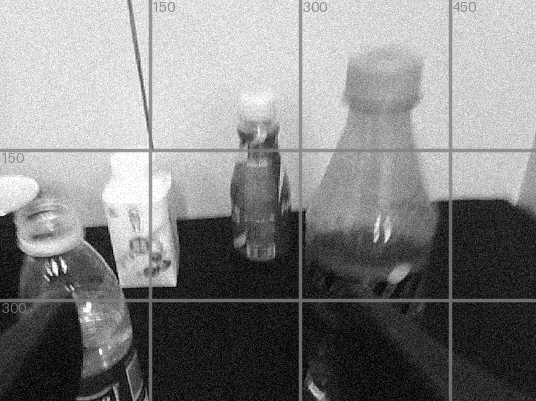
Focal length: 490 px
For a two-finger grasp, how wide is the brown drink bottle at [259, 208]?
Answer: roughly 1.9 in
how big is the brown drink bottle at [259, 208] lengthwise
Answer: roughly 5.7 in
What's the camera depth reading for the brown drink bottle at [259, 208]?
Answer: roughly 16.9 in
